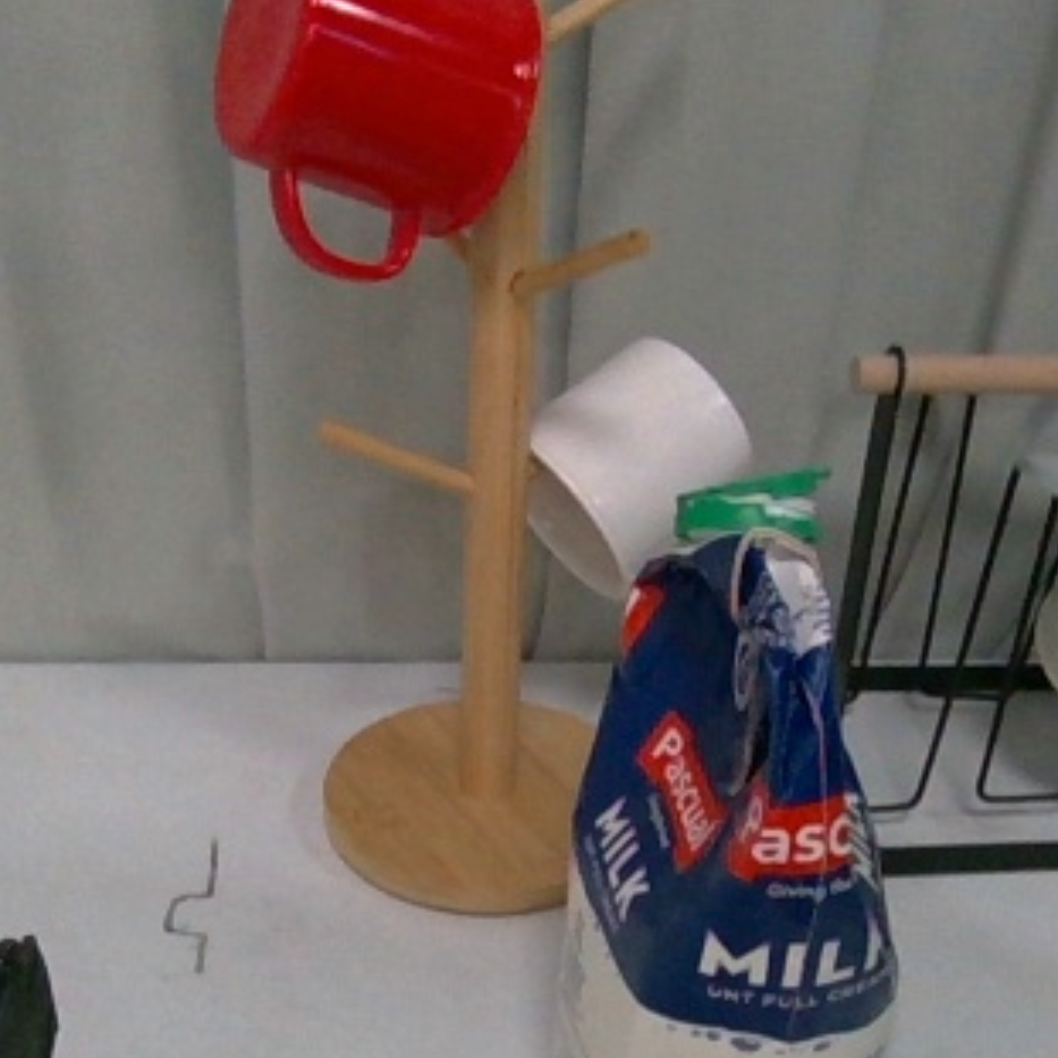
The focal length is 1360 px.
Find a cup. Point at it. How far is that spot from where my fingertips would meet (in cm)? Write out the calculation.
Where the fingertips would meet: pixel (579, 954), depth ≈ 10.2 cm
Cup: pixel (379, 66), depth ≈ 35.1 cm
Ahead = object depth − fingertip depth = 35.1 − 10.2 = 24.9 cm
Right of the fingertips ≈ -3.0 cm
Down from the fingertips ≈ -17.7 cm
Distance = √(ahead² + right² + down²) = √(24.9² + (-3.0)² + (-17.7)²) = 30.7 cm
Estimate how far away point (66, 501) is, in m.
0.56
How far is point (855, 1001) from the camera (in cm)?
29.0
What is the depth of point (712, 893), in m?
0.28
